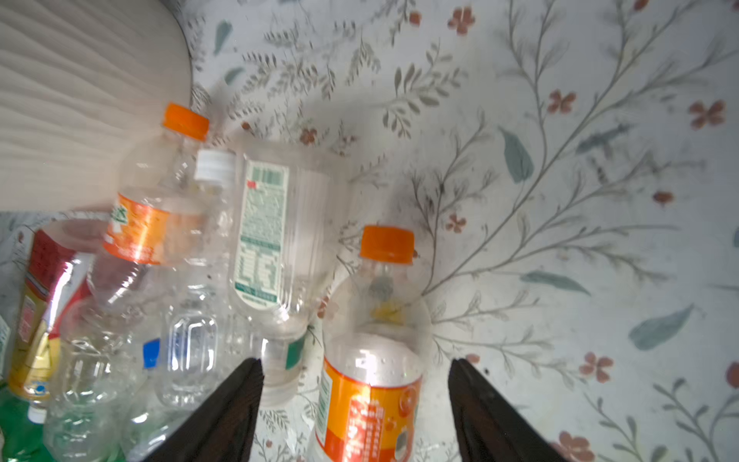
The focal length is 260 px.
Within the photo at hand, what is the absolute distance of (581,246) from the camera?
0.476 ft

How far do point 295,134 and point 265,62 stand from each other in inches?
2.75

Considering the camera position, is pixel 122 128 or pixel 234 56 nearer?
pixel 122 128

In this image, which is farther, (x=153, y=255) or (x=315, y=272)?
(x=153, y=255)

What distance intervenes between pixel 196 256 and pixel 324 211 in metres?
0.094

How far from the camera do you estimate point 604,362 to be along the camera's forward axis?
0.140 m

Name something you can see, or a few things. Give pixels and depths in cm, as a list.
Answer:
- orange-labelled bottle [372,392]: 12.3 cm

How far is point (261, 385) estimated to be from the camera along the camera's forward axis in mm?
79

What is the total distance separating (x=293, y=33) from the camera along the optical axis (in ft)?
0.699

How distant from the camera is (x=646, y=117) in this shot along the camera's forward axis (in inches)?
5.40

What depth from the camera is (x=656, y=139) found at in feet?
0.445

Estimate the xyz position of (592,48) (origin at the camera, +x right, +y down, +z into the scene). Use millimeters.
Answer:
(133, -93, 146)

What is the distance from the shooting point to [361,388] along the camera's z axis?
0.406ft

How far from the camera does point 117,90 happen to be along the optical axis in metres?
0.193

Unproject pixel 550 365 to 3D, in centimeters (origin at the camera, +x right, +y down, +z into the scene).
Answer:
(11.1, 7.5, 14.9)

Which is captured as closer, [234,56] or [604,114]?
[604,114]

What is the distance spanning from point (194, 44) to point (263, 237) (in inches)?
8.94

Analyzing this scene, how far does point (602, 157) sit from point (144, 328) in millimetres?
337
